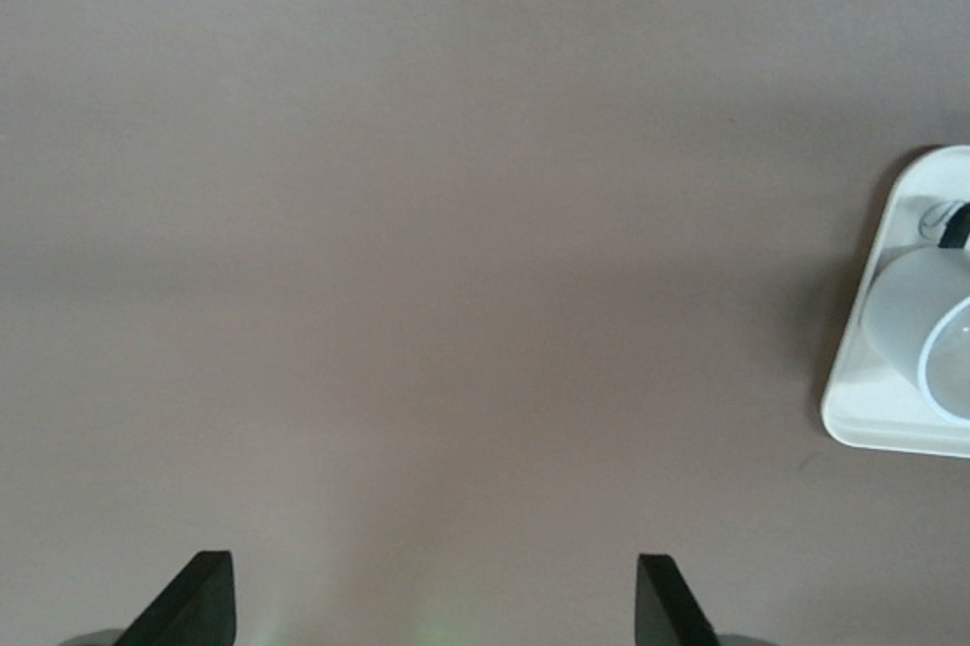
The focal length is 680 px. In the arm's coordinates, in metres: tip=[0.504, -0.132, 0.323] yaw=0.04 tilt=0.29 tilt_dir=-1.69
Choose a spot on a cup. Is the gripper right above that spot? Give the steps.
Cup: at (947, 317)
Where the gripper would land: (483, 246)
Gap right in the picture ≈ 0.266 m
Gap up in the picture ≈ -0.020 m
Picture right, in the arm's axes = (cos(yaw), sin(yaw)) = (cos(0.04), sin(0.04)) = (0.999, 0.040)
Picture up, in the arm's axes = (-sin(yaw), cos(yaw)) = (-0.040, 0.999)
Move = gap right * picture right + gap up * picture up = 0.266 * (0.999, 0.040) + (-0.020) * (-0.040, 0.999) = (0.267, -0.009) m
Goal = tip + move = (0.504, -0.132) + (0.267, -0.009) = (0.771, -0.141) m
Length of the move = sqrt(0.267^2 + (-0.009)^2) = 0.267 m
Lined up (within 0.02 m)? 0.267 >= 0.02, so no
